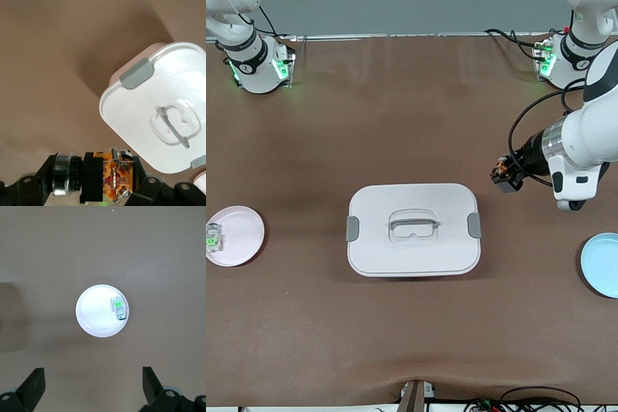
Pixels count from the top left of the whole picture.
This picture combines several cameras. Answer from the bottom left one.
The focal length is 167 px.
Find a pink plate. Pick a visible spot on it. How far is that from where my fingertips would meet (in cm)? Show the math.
Where the fingertips would meet: pixel (94, 370), depth ≈ 16.4 cm
Pink plate: pixel (95, 319), depth ≈ 59.1 cm
Forward = object depth - fingertip depth = 59.1 - 16.4 = 42.7 cm
Right of the fingertips ≈ -2.3 cm
Down from the fingertips ≈ -2.3 cm
Total distance = sqrt(forward^2 + right^2 + down^2) = sqrt(42.7^2 + (-2.3)^2 + (-2.3)^2) = 42.8 cm
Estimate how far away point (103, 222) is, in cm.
55.8
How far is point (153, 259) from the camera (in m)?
0.566
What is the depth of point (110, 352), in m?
0.610
